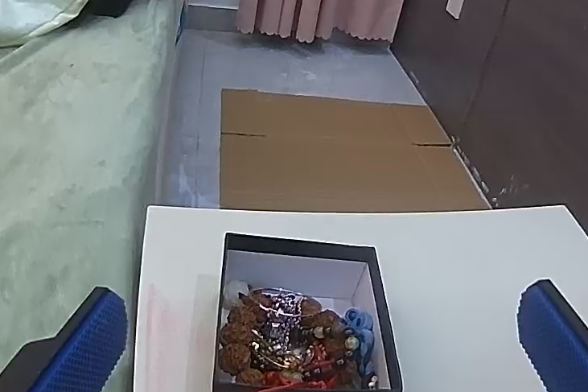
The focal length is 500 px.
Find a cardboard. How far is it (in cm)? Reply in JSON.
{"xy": [289, 150], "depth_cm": 131.5}
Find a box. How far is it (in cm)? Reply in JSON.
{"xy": [343, 277], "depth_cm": 35.2}
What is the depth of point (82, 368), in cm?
8.3
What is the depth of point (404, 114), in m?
1.59
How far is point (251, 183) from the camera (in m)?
1.17
